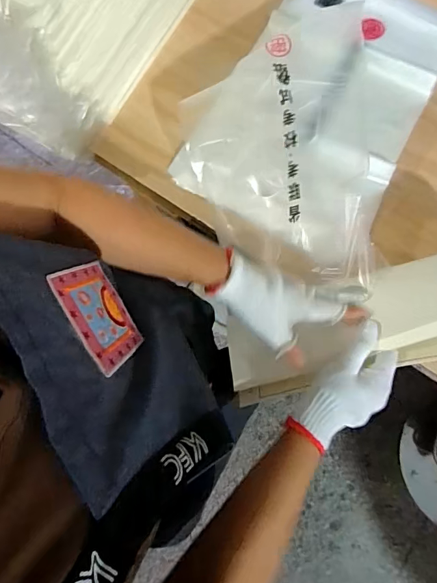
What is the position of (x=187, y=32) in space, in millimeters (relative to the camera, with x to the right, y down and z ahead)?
(-52, -434, 629)

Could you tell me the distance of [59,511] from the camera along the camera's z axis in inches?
9.08

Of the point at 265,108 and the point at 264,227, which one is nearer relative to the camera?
the point at 265,108

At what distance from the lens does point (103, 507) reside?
251mm

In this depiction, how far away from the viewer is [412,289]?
0.472m

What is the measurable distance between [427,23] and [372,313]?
0.490 m

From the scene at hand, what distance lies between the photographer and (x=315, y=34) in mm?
576

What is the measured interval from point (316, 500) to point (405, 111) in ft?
3.758

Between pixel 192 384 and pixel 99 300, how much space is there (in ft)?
0.361

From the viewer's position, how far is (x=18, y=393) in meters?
0.234

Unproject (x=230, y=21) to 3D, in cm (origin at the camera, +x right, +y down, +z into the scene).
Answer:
(2.0, -45.6, 62.6)

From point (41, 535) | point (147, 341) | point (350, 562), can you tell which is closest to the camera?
point (41, 535)

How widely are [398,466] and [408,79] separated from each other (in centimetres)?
113.1

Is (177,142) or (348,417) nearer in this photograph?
(348,417)

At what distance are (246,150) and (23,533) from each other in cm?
47.1

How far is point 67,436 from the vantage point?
25.4 centimetres

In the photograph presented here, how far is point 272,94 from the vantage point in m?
0.501

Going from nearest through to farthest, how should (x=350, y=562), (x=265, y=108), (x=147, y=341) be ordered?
(x=147, y=341) → (x=265, y=108) → (x=350, y=562)

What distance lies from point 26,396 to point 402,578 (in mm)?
1386

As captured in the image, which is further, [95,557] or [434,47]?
[434,47]

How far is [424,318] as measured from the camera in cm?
44.4

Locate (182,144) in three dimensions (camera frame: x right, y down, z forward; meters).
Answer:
(-0.054, -0.226, 0.592)

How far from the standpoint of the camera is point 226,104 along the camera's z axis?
0.543m
